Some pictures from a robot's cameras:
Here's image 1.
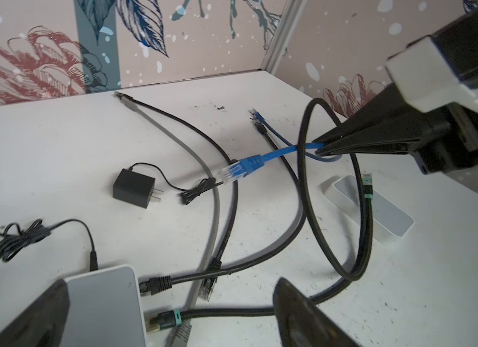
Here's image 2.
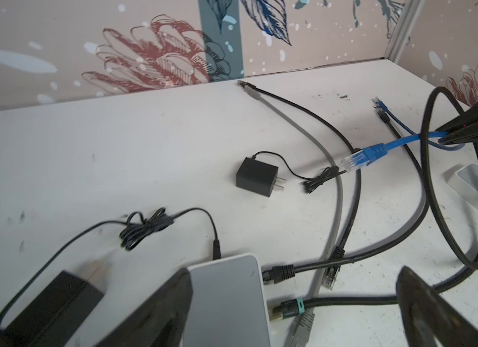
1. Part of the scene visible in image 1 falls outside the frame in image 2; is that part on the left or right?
right
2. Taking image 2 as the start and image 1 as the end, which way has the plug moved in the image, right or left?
left
